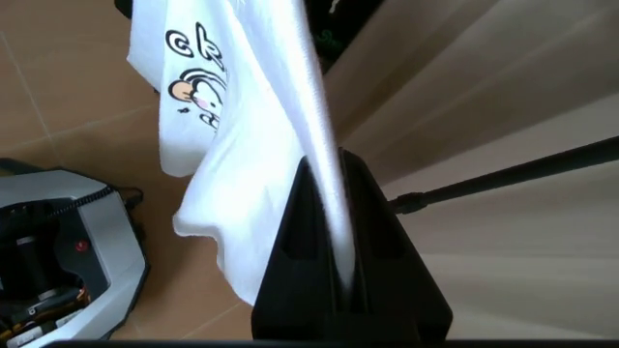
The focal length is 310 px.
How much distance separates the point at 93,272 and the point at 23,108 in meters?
0.625

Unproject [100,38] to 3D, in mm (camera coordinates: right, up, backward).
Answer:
(-777, 516, -1162)

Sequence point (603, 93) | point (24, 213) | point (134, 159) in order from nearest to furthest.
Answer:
1. point (603, 93)
2. point (24, 213)
3. point (134, 159)

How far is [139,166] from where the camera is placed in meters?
1.111

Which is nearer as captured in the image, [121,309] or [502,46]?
[502,46]

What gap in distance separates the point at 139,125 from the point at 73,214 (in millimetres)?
418

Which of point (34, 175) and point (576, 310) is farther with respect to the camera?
point (34, 175)

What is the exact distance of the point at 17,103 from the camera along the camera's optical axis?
1003 mm

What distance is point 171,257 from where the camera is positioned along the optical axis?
108.2 centimetres

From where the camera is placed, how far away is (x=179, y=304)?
1.057 m

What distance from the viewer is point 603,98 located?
1.273 ft

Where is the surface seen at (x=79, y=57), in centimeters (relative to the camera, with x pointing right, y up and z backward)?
(-81.9, 42.5, -111.5)

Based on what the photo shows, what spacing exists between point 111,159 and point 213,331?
0.697 m

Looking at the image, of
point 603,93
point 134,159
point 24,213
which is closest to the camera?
point 603,93

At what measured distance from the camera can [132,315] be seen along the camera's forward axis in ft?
3.286

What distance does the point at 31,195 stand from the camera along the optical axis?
823mm

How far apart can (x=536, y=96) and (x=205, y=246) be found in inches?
41.17

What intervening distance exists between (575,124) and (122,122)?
126.0cm

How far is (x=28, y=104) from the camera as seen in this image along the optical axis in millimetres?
1016

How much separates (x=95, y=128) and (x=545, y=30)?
1259 millimetres

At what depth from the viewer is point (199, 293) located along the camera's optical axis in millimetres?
1085

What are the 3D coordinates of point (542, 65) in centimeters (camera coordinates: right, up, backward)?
(34.1, 15.8, -44.2)

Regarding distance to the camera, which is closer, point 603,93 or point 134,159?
point 603,93
